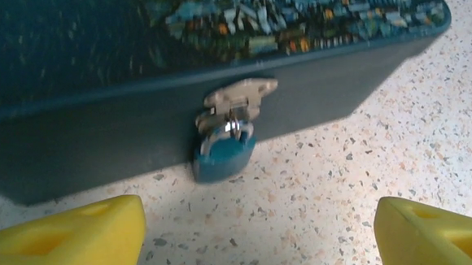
1. Give me the in-plane correction for aiming the gripper at the padlock seen at (225, 152). Use centimetres. Number only. Positive means left and up.
[+1.3, +0.1]
2. Along the approach direction, how far is the padlock seen at (225, 152) past the fingertips in centimetres? Number only.
2.8
